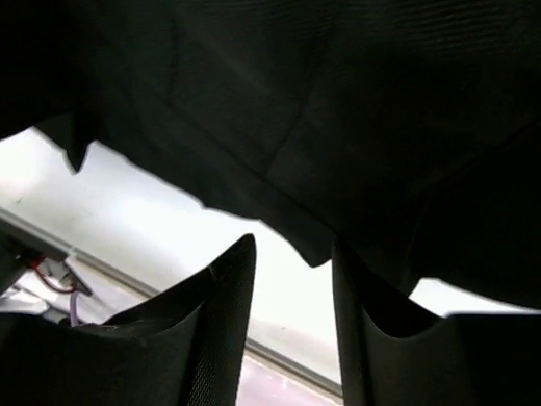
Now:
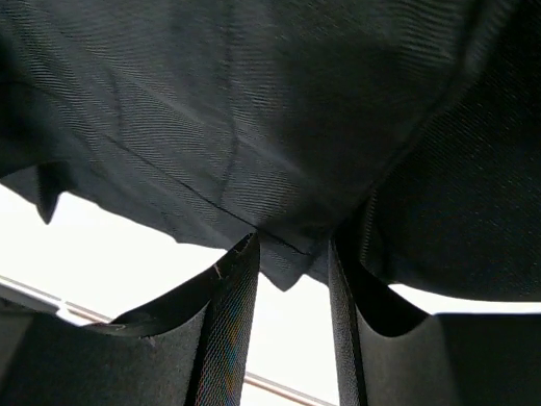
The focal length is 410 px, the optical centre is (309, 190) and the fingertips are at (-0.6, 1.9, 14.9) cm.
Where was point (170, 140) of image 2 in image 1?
[224, 105]
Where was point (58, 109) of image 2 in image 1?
[106, 57]
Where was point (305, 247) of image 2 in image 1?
[345, 230]
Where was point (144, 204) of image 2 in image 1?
[177, 164]
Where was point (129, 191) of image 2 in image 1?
[164, 149]
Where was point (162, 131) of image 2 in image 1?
[218, 95]
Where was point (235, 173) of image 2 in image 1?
[288, 148]
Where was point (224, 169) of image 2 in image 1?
[277, 142]
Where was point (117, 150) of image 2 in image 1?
[161, 107]
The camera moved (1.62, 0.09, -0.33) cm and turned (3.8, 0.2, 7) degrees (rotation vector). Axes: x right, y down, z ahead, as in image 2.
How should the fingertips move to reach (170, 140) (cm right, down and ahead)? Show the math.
In image 1: (224, 105)
Lens distortion: small
Corrected for the turn = (224, 105) rotated by (-3.8, -0.2, -7) degrees = (215, 144)
Disparity in x = 215 - 170 = 45 px
Pixels from centre = 215 - 309 = -94 px
Depth = (focal length * move right - pixels from centre * move ahead) / disparity = (410 * 1.62 - (-94) * (-0.33)) / 45 = (664.2 - 31.02) / 45 = 633.18 / 45 = 14.1 cm
Right of the camera = (x - centre x) * depth / focal length = (170 - 309) * 14.1 / 410 = -4.8 cm
Down from the camera = (y - centre y) * depth / focal length = (140 - 190) * 14.1 / 410 = -1.7 cm
Offset = (right, down, depth) - fingertips = (-4.8, -1.7, 14.1) - (-0.6, 1.9, 14.9) = (-4.2, -3.6, -0.8) cm
Is that point where the fingertips would close? no
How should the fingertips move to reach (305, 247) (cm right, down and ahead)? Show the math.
In image 1: (345, 230)
Lens distortion: small
Corrected for the turn = (345, 230) rotated by (-3.8, -0.2, -7) degrees = (350, 253)
Disparity in x = 350 - 305 = 45 px
Pixels from centre = 350 - 309 = 41 px
Depth = (focal length * move right - pixels from centre * move ahead) / disparity = (410 * 1.62 - 41 * (-0.33)) / 45 = (664.2 - (-13.53)) / 45 = 677.73 / 45 = 15.1 cm
Right of the camera = (x - centre x) * depth / focal length = (305 - 309) * 15.1 / 410 = -0.1 cm
Down from the camera = (y - centre y) * depth / focal length = (247 - 190) * 15.1 / 410 = 2.1 cm
Offset = (right, down, depth) - fingertips = (-0.1, 2.1, 15.1) - (-0.6, 1.9, 14.9) = (0.5, 0.2, 0.2) cm
Is that point where the fingertips would close? yes
